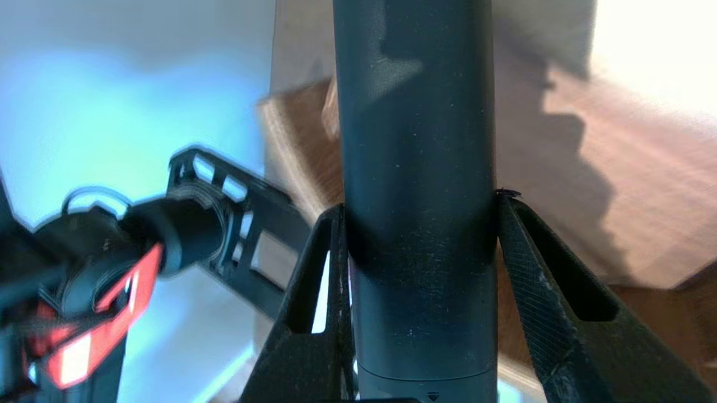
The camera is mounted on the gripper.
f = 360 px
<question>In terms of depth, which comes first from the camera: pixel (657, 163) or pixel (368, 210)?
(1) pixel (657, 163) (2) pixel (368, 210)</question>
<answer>2</answer>
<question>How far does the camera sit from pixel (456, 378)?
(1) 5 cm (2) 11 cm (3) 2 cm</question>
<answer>2</answer>
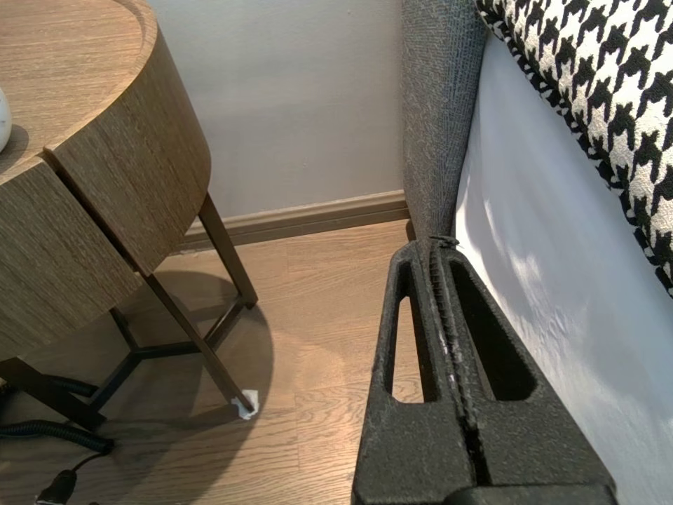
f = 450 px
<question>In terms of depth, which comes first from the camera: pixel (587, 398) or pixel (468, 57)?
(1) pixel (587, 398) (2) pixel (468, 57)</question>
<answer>1</answer>
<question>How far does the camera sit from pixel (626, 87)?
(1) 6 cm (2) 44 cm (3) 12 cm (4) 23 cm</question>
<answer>4</answer>
